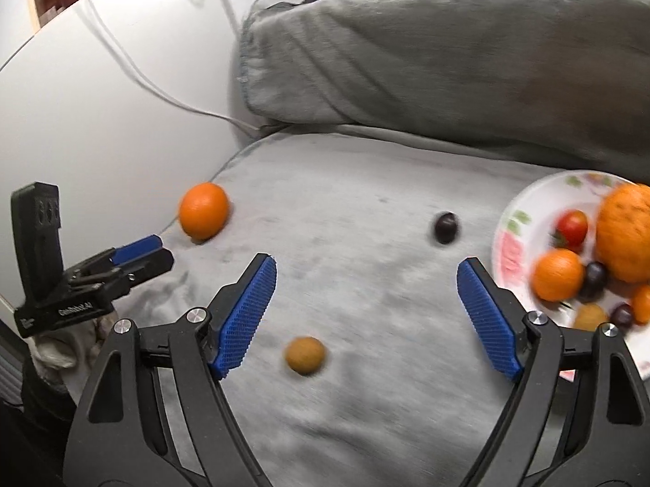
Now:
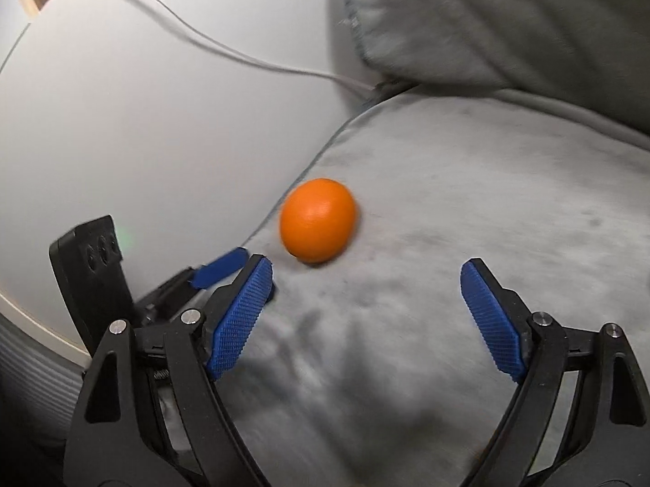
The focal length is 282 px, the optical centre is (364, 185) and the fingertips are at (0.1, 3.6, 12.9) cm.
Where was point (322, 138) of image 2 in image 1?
[218, 163]
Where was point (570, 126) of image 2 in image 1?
[387, 144]
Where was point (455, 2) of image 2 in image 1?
[308, 64]
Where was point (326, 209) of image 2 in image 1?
[208, 200]
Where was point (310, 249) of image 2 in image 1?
[196, 226]
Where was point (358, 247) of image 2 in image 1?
[228, 228]
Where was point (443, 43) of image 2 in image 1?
[302, 93]
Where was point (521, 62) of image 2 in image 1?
[348, 103]
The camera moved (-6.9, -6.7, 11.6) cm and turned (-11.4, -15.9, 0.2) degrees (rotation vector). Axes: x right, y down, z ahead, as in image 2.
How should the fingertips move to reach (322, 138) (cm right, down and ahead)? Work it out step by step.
Same point in image 1: (218, 163)
Lens distortion: noticeable, but triangulation still works here
Without the rotation = (218, 163) rotated by (11.4, 15.9, -0.2) degrees = (304, 110)
Disparity in y = 110 - 138 = -28 px
Pixels from centre = 110 - 185 = -75 px
Depth = (focal length × move down - pixels from centre × move ahead) / disparity = (282 × (-6.7) - (-75) × 11.6) / (-28) = (-1889.4 - (-870)) / (-28) = -1019.4 / (-28) = 36.4 cm
Right of the camera ≈ -5.5 cm
Down from the camera ≈ -6.3 cm
Offset = (right, down, depth) - fingertips = (-5.5, -6.3, 36.4) - (0.1, 3.6, 12.9) = (-5.6, -9.9, 23.5) cm
Would closing now pinch that exact spot? no
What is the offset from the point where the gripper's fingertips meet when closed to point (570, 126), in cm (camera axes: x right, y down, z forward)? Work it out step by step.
Same point in image 1: (387, 144)
Lens distortion: too large to triangulate
Depth ≈ 20.2 cm
Right of the camera ≈ 19.0 cm
Down from the camera ≈ -5.4 cm
Offset = (right, down, depth) - fingertips = (19.0, -5.4, 20.2) - (0.1, 3.6, 12.9) = (18.9, -9.0, 7.3) cm
Would closing now pinch that exact spot? no
